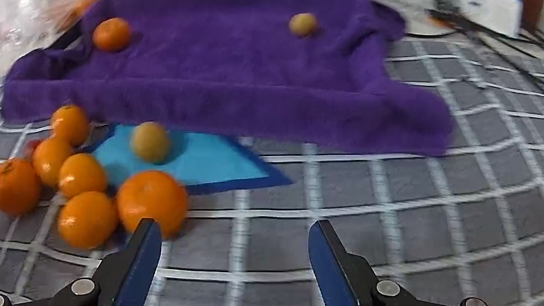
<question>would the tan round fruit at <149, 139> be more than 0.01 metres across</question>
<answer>yep</answer>
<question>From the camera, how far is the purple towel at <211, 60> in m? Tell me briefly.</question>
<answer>Close to 0.281 metres.</answer>
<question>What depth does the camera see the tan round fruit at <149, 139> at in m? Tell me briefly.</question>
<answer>Maybe 0.201 metres.</answer>
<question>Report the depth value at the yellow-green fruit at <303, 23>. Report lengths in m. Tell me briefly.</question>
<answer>Around 0.283 metres.</answer>
